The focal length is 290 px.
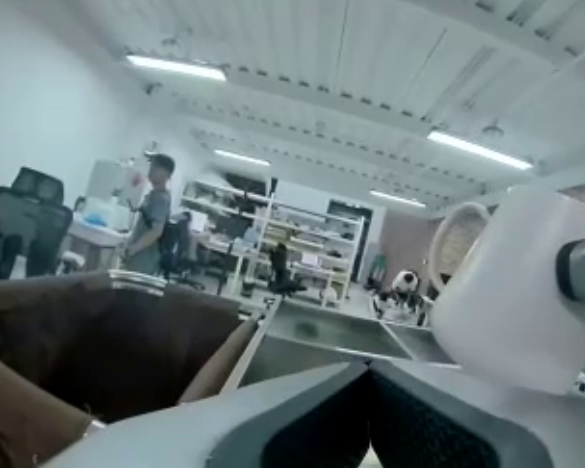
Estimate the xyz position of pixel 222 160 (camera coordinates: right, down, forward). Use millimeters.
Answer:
(-1120, -1123, 4501)

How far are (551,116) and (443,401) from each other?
3.016m

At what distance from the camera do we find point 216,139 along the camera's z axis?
4.371 meters

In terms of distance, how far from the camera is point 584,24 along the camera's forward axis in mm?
907

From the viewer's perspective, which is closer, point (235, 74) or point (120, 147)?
point (235, 74)

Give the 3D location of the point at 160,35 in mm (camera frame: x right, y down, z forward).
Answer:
(-1514, -2069, 2691)

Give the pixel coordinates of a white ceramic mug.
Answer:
[532, 287]

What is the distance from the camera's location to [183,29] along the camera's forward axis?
2511 millimetres

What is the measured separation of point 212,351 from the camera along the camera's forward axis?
1.738ft

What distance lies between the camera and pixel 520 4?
1.053 m

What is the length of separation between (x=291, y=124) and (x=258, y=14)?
1870 mm

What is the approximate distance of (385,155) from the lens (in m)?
3.695

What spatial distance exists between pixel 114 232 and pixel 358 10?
3.007m

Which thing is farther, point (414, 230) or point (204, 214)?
point (204, 214)

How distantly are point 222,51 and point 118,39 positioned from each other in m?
1.479

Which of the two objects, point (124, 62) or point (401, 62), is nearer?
point (401, 62)

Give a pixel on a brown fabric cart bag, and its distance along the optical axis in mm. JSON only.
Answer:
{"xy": [101, 353], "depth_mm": 470}

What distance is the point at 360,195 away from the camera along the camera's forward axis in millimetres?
3972

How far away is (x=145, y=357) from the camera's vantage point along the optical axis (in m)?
0.512
